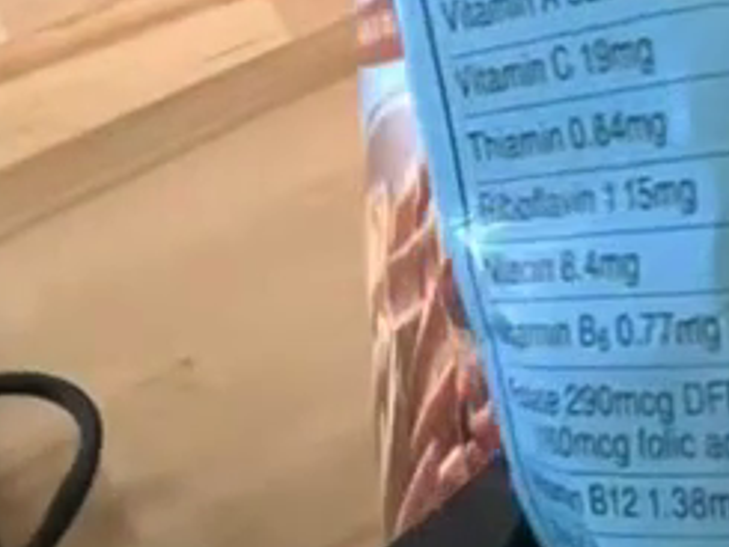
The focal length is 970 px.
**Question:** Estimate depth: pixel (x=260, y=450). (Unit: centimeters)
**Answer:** 29.7 cm or so.

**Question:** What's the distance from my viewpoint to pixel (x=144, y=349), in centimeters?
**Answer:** Its depth is about 31.2 cm.

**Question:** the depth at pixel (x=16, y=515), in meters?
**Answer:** Roughly 0.301 m.

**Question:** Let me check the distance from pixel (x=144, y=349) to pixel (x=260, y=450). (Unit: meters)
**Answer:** Approximately 0.048 m.

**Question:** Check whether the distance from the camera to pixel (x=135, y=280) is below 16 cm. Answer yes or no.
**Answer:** No

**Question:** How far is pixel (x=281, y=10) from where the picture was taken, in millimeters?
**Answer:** 344 mm from the camera.

